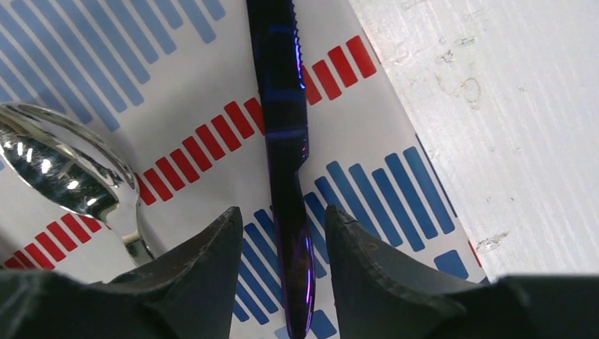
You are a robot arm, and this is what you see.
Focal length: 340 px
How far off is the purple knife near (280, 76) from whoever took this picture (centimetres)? ~14 centimeters
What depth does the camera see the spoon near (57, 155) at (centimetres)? ~13 centimeters
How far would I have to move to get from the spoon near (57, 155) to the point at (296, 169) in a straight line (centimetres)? ~10 centimeters
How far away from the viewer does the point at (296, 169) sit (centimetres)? ~15 centimeters
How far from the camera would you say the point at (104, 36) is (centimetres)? ~13 centimeters
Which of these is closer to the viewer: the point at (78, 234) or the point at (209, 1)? The point at (209, 1)
